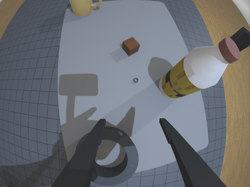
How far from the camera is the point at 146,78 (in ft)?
0.867

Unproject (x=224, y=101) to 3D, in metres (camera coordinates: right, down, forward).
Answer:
(0.311, 0.027, 0.273)

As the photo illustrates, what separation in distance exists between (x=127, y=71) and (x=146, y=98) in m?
0.076

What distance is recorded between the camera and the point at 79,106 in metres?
0.241

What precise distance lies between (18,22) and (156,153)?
68.8 cm

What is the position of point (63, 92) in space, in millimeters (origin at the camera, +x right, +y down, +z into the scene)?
(-142, -2, 243)

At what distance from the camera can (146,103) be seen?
25.3 cm

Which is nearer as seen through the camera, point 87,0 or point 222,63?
point 222,63

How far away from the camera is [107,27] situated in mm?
286

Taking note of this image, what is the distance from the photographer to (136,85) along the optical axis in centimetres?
25.9

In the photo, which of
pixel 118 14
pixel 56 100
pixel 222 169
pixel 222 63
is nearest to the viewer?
pixel 222 63

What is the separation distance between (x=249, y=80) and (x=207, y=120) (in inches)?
96.35

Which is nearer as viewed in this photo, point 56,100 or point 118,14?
point 56,100

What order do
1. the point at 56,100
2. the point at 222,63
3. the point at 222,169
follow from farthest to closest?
the point at 222,169 > the point at 56,100 > the point at 222,63

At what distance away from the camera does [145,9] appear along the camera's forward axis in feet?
1.033

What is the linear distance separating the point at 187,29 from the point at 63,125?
18.23 inches

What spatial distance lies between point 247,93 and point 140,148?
2345 millimetres

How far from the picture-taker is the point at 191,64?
135 millimetres

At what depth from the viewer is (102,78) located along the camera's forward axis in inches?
10.10

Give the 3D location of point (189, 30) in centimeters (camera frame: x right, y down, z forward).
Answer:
(21.7, -21.3, 31.4)

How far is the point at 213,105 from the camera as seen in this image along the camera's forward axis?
26.7 cm

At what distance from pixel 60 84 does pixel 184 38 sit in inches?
14.89

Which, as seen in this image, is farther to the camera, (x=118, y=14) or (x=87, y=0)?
(x=118, y=14)
